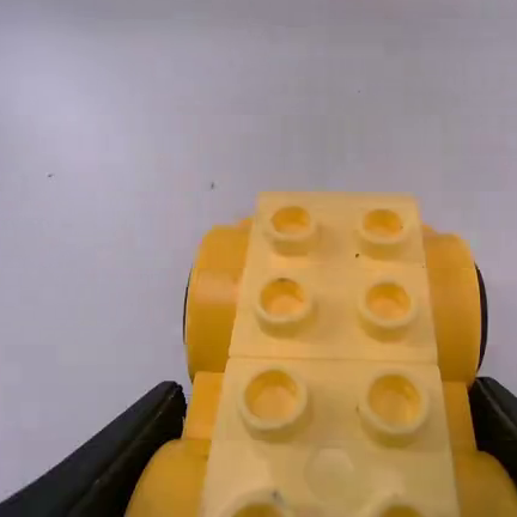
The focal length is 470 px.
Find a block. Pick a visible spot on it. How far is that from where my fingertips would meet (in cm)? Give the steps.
Where the fingertips would meet: pixel (331, 407), depth: about 9.5 cm
Block: pixel (322, 438), depth: about 6.0 cm
Ahead = object depth - fingertip depth = 6.0 - 9.5 = -3.5 cm
Right of the fingertips: about -0.1 cm
Down from the fingertips: about -0.9 cm
Distance = sqrt(ahead^2 + right^2 + down^2) = sqrt((-3.5)^2 + (-0.1)^2 + (-0.9)^2) = 3.6 cm
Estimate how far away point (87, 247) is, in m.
0.131
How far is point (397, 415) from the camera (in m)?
0.063
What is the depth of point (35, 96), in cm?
17.7
